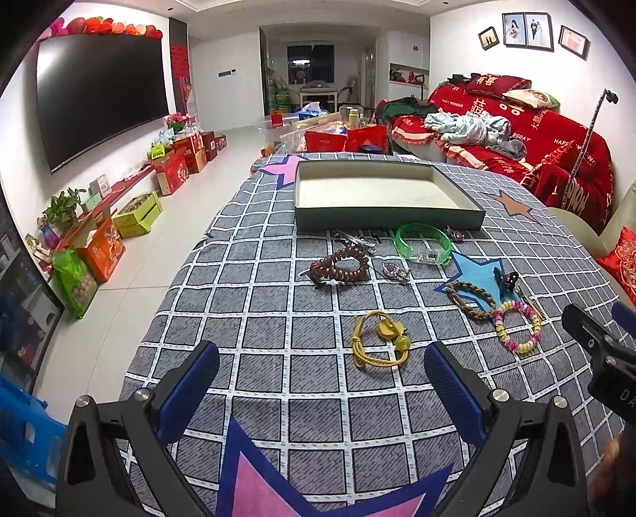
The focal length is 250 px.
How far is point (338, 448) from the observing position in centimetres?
13.4

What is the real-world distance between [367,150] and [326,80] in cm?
531.6

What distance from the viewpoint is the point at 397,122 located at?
2169 millimetres

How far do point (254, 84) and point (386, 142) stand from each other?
4243 mm

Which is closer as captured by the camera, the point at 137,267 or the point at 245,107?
the point at 137,267

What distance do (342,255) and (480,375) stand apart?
0.601 ft

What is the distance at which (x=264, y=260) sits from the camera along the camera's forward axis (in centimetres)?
27.9

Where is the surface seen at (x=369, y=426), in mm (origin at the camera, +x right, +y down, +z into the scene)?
(34, 107, 145)

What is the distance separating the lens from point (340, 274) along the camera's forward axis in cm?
24.3

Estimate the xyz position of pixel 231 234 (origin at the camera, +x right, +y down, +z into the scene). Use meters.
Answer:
(-0.123, -0.052, 0.322)

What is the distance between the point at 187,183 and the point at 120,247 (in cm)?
110.7

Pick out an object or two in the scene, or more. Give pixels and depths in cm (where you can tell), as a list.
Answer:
- shallow dark green box [397,222]: 31.3 cm
- green bangle [423,242]
- yellow hair tie [378,341]
- brown bead bracelet [340,267]

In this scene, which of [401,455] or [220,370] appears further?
[220,370]

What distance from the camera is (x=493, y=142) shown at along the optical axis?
1216 millimetres

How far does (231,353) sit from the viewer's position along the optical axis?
0.189 meters

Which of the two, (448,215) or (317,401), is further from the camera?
(448,215)

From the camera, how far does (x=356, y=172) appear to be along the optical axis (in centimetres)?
46.1

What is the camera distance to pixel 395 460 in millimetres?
124
